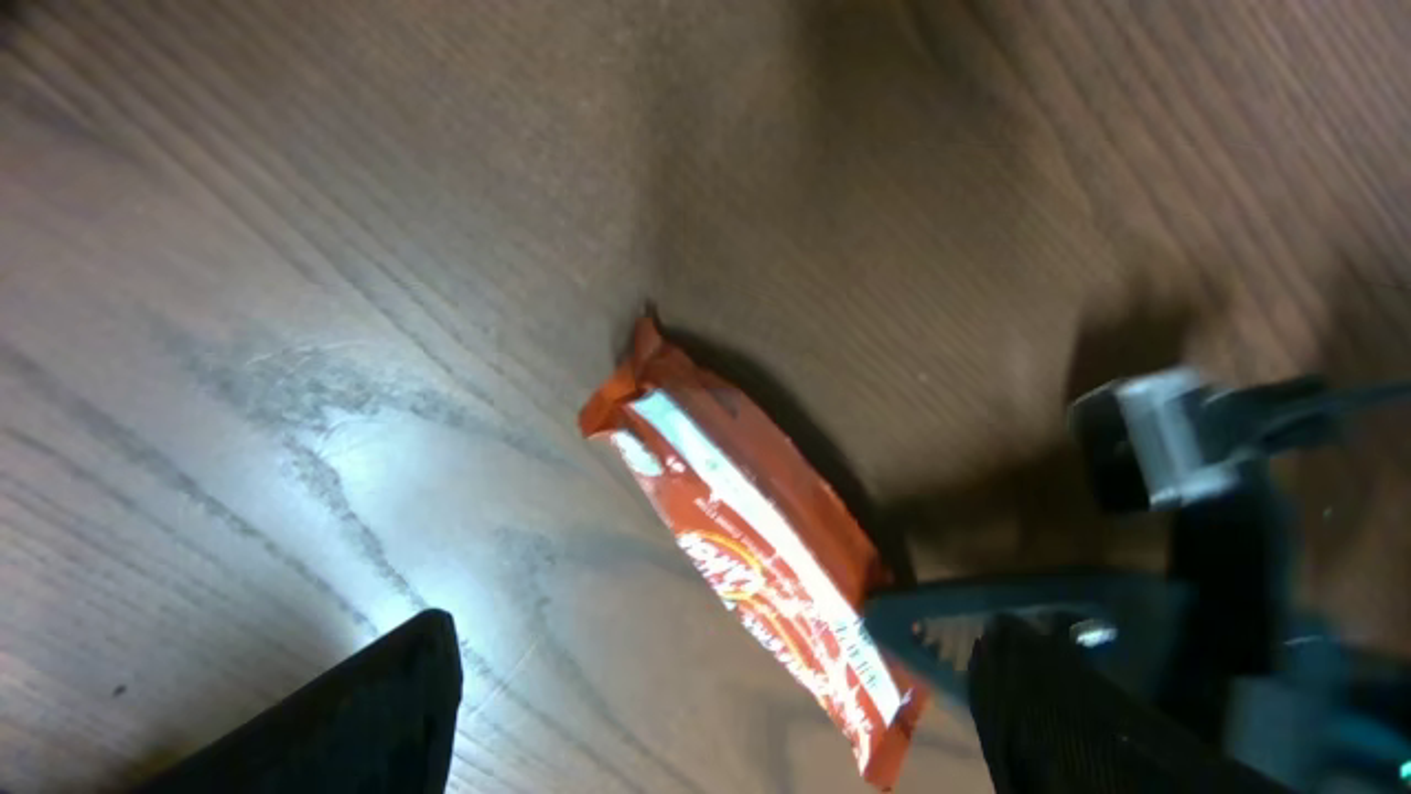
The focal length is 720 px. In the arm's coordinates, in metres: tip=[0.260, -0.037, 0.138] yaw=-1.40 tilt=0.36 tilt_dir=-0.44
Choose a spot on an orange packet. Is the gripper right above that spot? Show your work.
Orange packet: at (772, 539)
Spot straight below the gripper: (620, 442)
Error right in the image ≈ 0.047 m
Error up in the image ≈ -0.032 m
Image right, in the arm's axes = (cos(yaw), sin(yaw)) = (cos(-1.40), sin(-1.40)) = (0.170, -0.985)
Image up, in the arm's axes = (-sin(yaw), cos(yaw)) = (0.985, 0.170)
Move = error right × image right + error up × image up = 0.047 × (0.170, -0.985) + (-0.032) × (0.985, 0.170) = (-0.024, -0.052) m
Target = tip + move = (0.260, -0.037) + (-0.024, -0.052) = (0.236, -0.089) m
Distance to move = √((-0.024)² + (-0.052)²) = 0.057 m
Lined up (within 0.02 m)? 0.057 ≥ 0.02, so no
